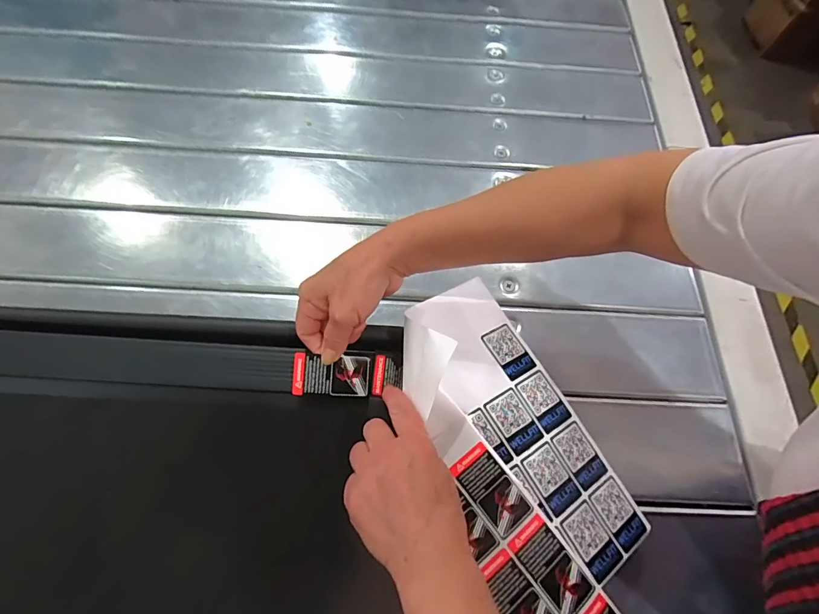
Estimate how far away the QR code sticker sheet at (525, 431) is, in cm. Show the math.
Edges: (416, 305), (608, 578)
Real size ≈ 29.0 cm
Size in pixels = √((608 - 416)² + (578 - 305)²) = 334 px
Focal length ≈ 420 px
Depth = focal length × real size / size in pixels = 420 × 29.0 / 334 = 36.5 cm
